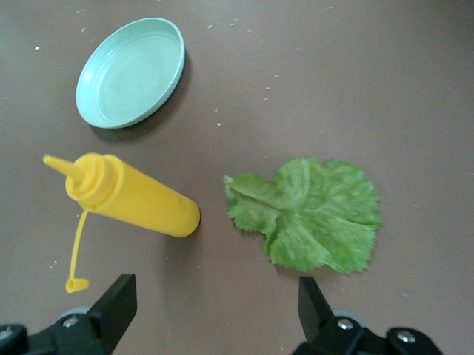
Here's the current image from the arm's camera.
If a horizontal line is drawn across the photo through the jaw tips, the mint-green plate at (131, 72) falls above it.
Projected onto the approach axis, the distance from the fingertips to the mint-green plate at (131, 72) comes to 12.9 in.
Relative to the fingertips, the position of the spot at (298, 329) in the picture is lower.
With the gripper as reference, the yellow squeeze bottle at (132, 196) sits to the left.
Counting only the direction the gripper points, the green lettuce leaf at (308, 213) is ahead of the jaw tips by 5.0 in.
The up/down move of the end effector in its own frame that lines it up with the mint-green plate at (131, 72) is 7.7 in up.
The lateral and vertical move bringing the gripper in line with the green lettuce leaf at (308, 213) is 3.2 in to the right and 0.4 in up.
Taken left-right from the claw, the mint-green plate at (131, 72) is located 6.3 in to the left.
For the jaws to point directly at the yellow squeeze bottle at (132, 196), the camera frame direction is up.
